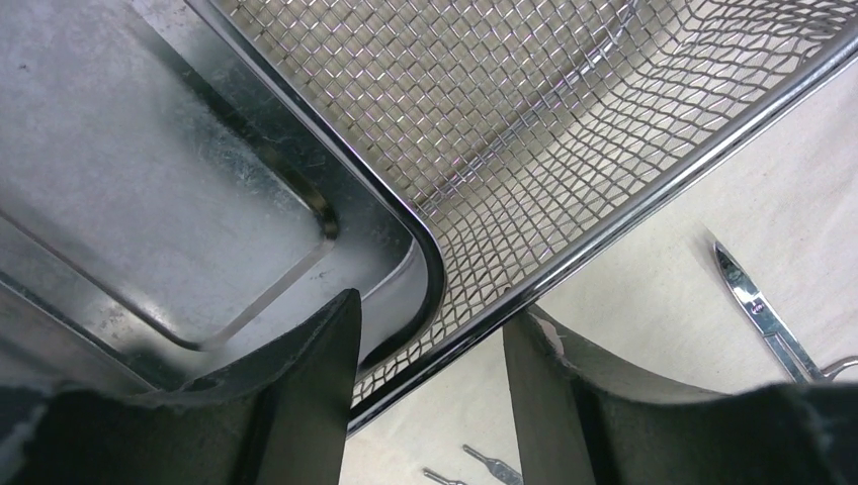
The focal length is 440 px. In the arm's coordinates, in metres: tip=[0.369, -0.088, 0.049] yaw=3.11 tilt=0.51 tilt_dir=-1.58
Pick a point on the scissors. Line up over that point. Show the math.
Scissors: pixel (790, 354)
Where the gripper would land: (430, 298)
Error right in the image ≈ 0.172 m
Error up in the image ≈ -0.053 m
Image right, in the arm's axes = (cos(yaw), sin(yaw)) = (cos(3.11), sin(3.11)) = (-1.000, 0.032)
Image up, in the arm's axes = (-sin(yaw), cos(yaw)) = (-0.032, -1.000)
Move = error right * image right + error up * image up = 0.172 * (-1.000, 0.032) + (-0.053) * (-0.032, -1.000) = (-0.170, 0.059) m
Goal = tip + move = (0.369, -0.088) + (-0.170, 0.059) = (0.199, -0.029) m
Length of the move = sqrt((-0.170)^2 + 0.059^2) = 0.180 m
Lined up before moving (within 0.02 m)? 0.180 >= 0.02, so no
